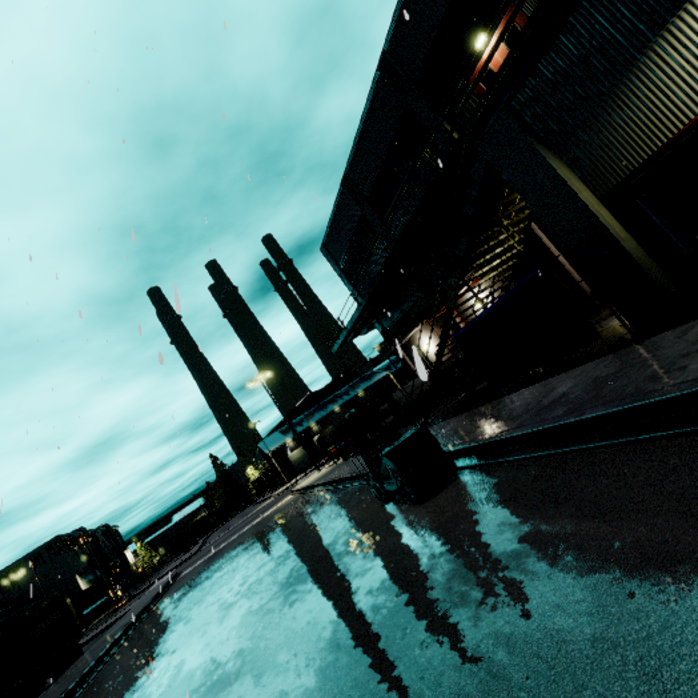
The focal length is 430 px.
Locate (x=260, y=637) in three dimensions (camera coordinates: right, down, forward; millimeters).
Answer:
(-1463, 4714, 6885)

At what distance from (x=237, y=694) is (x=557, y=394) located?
6.95 m

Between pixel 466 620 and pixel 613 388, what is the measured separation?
4.19 metres

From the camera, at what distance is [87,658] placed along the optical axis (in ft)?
57.7

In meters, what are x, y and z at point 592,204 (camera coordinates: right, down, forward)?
(4.25, -2.54, 7.73)

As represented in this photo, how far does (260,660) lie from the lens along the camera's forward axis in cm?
597

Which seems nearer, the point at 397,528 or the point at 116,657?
the point at 397,528

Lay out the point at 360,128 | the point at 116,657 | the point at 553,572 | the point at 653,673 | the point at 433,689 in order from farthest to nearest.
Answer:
the point at 360,128 > the point at 116,657 > the point at 553,572 > the point at 433,689 > the point at 653,673

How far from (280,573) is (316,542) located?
3.86 ft

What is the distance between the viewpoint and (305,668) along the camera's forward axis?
192 inches

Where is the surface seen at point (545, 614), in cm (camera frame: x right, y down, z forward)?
(146, 199, 326)

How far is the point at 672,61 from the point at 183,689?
39.3ft

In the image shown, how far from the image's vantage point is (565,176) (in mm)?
7835

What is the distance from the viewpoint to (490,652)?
324 cm

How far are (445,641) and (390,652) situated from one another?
68cm

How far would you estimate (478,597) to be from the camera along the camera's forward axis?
402 centimetres

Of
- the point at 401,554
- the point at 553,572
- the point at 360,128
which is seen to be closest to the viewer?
the point at 553,572

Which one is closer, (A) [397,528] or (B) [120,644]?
(A) [397,528]

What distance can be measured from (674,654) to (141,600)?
37.1m

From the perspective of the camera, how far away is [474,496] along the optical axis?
671cm

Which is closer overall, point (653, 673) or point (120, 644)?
point (653, 673)

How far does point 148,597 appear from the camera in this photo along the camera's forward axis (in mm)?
28651

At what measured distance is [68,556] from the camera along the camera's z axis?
251ft
